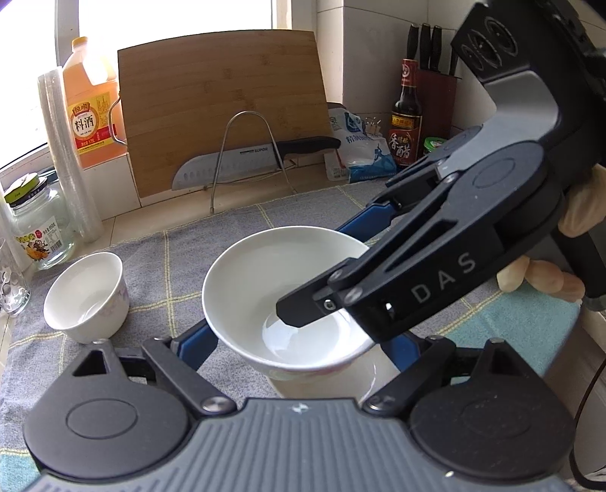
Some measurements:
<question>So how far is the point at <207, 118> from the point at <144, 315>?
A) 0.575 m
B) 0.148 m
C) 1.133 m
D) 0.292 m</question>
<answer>D) 0.292 m</answer>
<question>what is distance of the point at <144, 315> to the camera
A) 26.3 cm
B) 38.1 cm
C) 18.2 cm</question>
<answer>A) 26.3 cm</answer>
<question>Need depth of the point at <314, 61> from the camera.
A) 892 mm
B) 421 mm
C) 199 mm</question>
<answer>B) 421 mm</answer>
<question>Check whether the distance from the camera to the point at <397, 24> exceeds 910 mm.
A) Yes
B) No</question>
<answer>B) No</answer>
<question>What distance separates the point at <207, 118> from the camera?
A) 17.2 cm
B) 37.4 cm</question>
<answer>B) 37.4 cm</answer>
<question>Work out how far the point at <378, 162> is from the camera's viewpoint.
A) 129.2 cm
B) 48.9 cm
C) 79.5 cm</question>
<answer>B) 48.9 cm</answer>
